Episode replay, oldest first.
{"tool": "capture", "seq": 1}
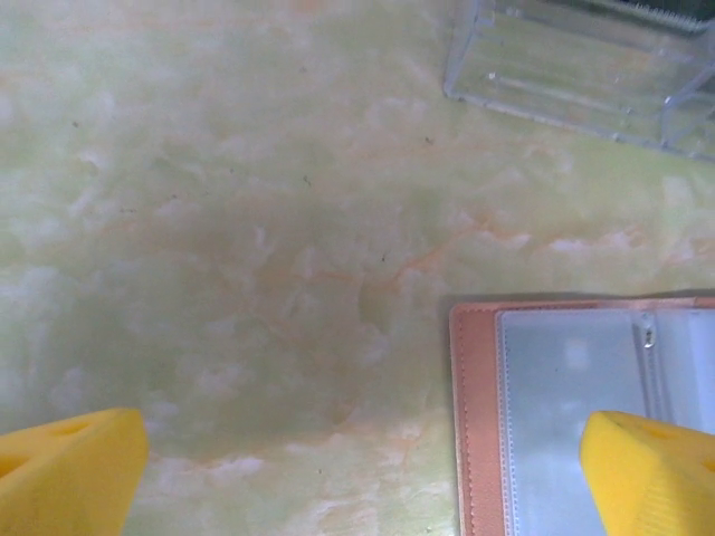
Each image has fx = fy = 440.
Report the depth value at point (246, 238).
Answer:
6.5 in
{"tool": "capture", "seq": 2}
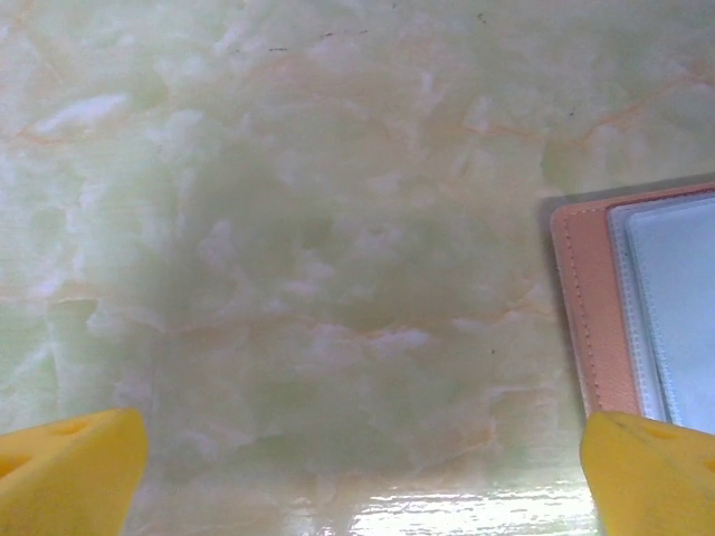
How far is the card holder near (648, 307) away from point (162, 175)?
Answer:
6.1 in
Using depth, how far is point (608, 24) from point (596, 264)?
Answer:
3.1 in
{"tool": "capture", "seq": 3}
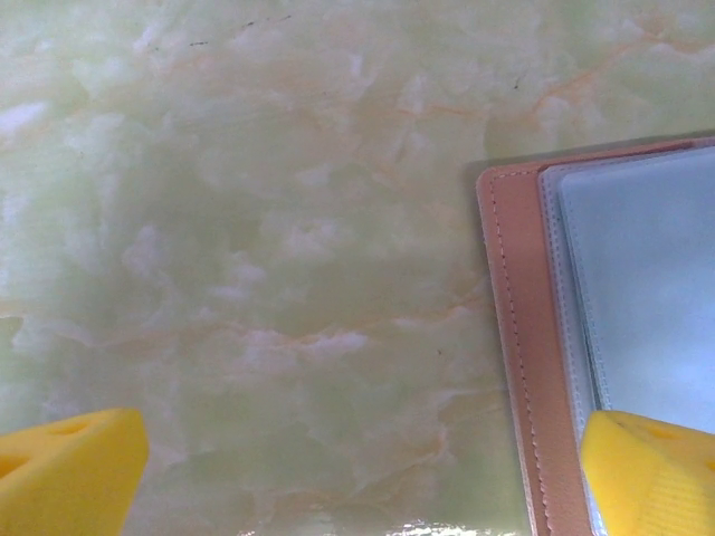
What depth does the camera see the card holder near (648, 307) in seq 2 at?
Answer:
5.1 in
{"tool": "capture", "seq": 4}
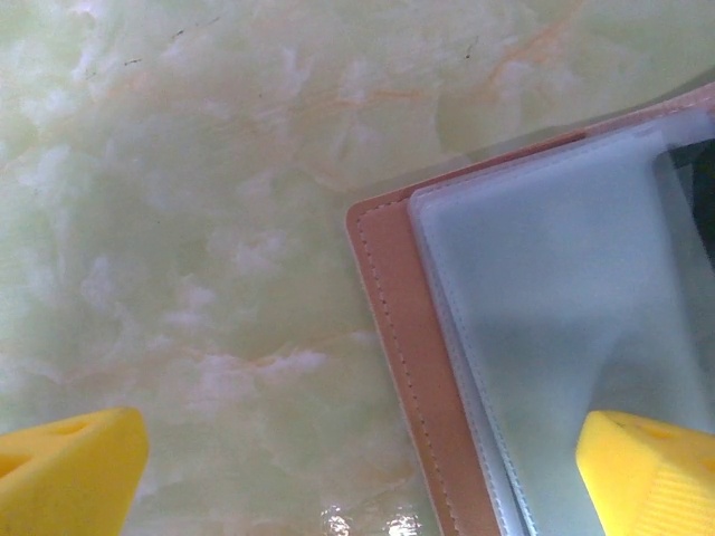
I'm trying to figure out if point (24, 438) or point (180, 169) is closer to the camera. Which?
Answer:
Point (24, 438)
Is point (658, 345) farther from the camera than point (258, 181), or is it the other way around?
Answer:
Point (258, 181)
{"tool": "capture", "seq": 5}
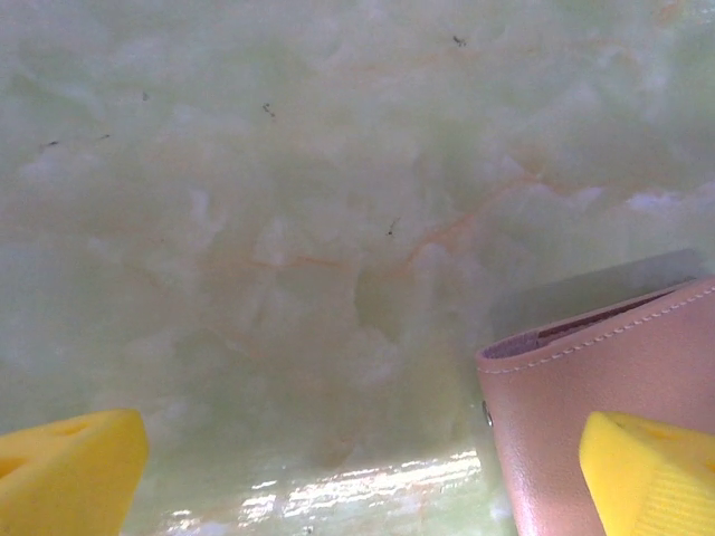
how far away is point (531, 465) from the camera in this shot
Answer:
4.2 in
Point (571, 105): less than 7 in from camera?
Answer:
Yes
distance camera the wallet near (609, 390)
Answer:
4.3 in
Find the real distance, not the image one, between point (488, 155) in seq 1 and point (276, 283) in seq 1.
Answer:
4.0 in
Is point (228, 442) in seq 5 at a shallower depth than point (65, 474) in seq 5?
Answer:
No
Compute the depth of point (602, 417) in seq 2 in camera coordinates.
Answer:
3.3 in
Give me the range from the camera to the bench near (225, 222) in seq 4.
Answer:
4.8 in
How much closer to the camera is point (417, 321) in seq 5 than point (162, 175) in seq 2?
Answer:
0.9 in
